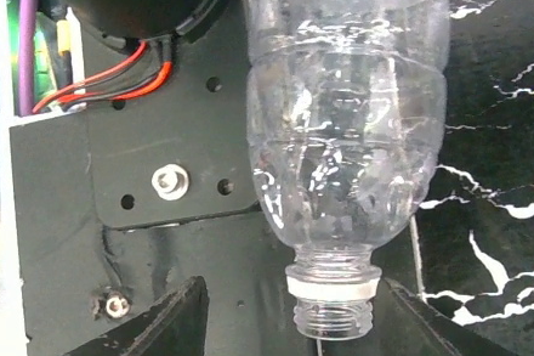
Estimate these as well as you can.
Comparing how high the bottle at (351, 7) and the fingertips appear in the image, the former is higher.
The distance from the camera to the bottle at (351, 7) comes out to 13.2 cm.
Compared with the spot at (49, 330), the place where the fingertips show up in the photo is higher.
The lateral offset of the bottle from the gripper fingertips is 1.8 cm right.
